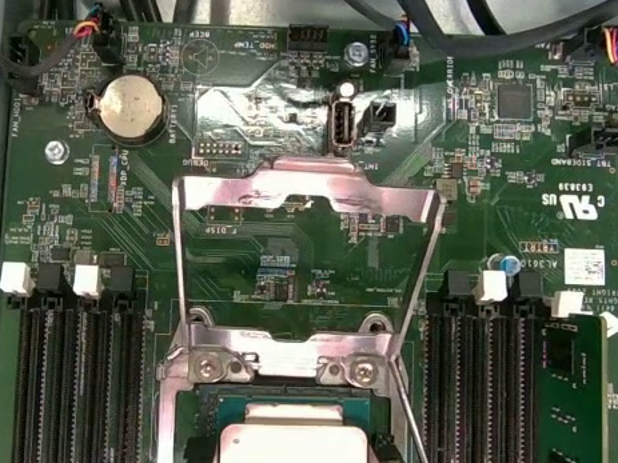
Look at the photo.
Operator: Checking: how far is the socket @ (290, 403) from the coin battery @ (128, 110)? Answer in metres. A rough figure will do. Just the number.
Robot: 0.10
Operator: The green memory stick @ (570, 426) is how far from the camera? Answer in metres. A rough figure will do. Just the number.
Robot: 0.15
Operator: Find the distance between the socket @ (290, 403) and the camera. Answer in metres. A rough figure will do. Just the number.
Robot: 0.16
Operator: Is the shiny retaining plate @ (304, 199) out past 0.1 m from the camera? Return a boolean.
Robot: True
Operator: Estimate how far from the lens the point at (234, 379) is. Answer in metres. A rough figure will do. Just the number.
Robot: 0.16
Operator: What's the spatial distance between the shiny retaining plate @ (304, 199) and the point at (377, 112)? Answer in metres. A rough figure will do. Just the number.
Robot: 0.03
